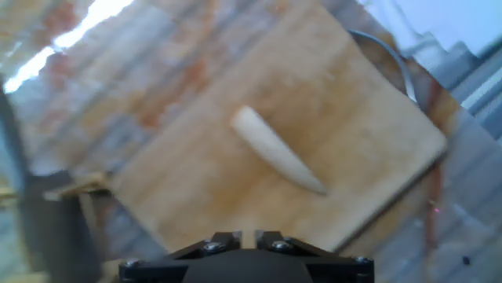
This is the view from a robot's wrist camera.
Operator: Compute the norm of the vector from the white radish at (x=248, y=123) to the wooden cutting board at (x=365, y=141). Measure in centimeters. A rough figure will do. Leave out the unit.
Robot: 14
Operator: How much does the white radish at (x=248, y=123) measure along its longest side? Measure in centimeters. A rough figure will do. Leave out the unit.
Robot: 13
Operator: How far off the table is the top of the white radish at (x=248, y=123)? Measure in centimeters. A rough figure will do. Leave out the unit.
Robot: 5
